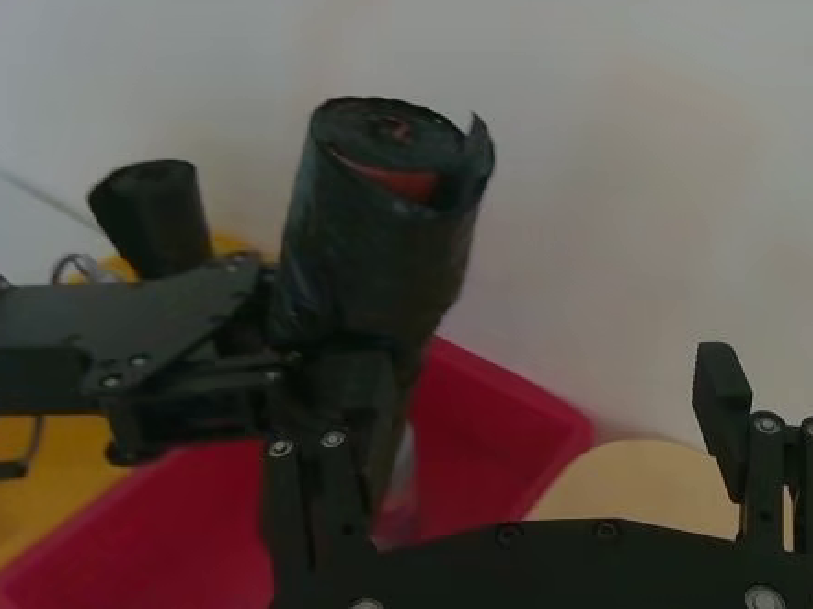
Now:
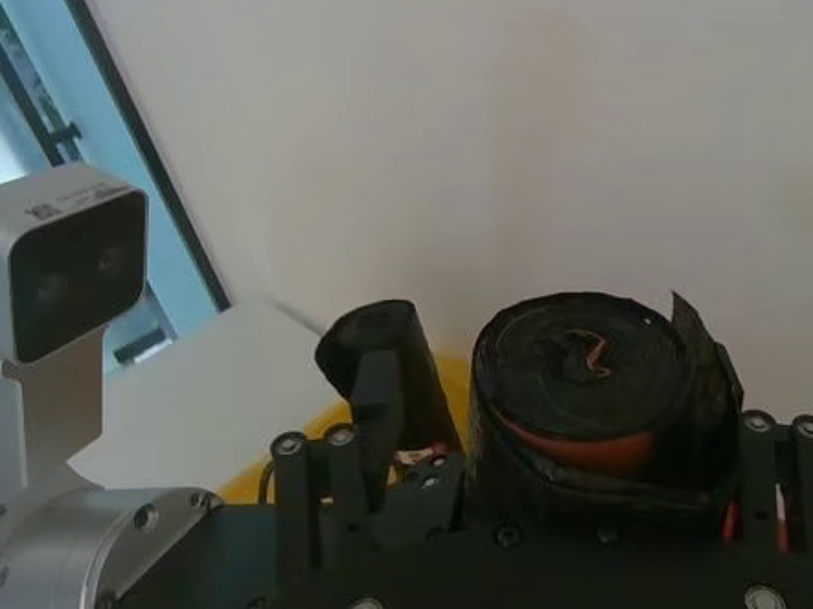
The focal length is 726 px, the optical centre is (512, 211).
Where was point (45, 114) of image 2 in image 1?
out of view
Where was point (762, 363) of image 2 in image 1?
[503, 230]
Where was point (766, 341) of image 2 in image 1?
[509, 211]
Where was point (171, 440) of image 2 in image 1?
out of view
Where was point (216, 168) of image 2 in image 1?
out of view
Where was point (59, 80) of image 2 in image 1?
out of view
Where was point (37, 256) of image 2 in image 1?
out of view
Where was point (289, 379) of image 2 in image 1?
[20, 251]
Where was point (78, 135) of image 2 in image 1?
out of view
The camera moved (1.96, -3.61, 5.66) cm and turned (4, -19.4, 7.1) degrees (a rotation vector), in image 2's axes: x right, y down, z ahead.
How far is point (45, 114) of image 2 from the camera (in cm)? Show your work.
In image 1: out of view, so can't triangulate
Estimated depth ≈ 163.5 cm
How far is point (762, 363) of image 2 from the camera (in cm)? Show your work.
In image 1: (503, 230)
Lens distortion: small
Corrected for the turn = (503, 230) rotated by (-4, 19.4, -7.1) degrees = (764, 269)
Disparity in y = 269 - 363 = -94 px
Pixels from centre = 269 - 211 = 58 px
Depth = (focal length · move down - pixels from centre · move ahead) / disparity = (726 · (-3.61) - 58 · 5.66) / (-94) = (-2620.86 - 328.28) / (-94) = -2949.14 / (-94) = 31.4 cm
